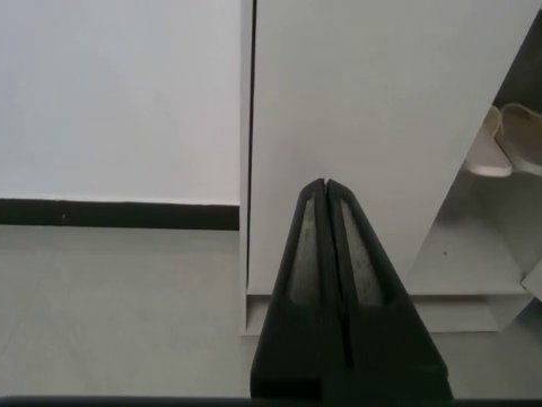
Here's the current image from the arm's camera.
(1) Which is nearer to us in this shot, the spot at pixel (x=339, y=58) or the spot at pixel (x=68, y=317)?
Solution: The spot at pixel (x=339, y=58).
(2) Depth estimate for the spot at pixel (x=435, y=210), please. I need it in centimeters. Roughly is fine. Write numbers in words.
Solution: Forty-eight centimetres.
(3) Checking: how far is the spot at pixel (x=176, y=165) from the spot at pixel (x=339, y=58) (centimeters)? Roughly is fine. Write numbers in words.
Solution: Fifty-two centimetres.
